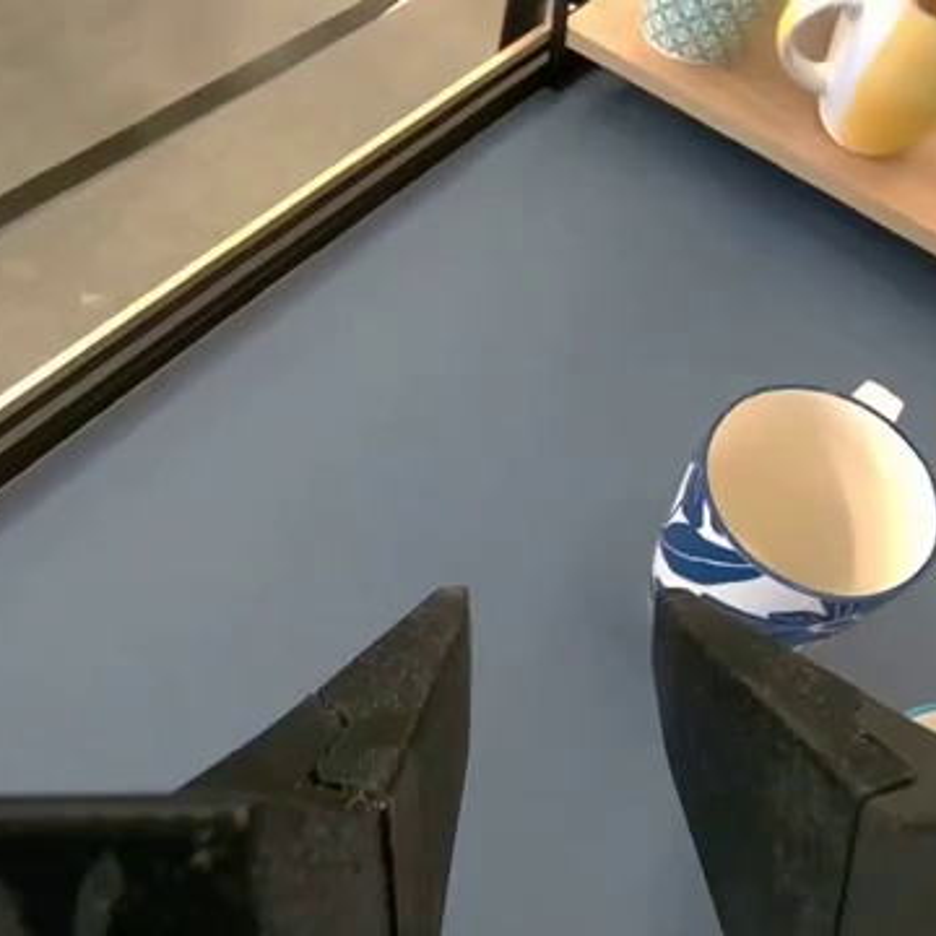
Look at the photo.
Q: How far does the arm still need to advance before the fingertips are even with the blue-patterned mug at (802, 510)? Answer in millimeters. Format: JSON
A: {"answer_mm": 197}
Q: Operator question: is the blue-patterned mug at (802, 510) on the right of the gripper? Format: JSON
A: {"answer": true}
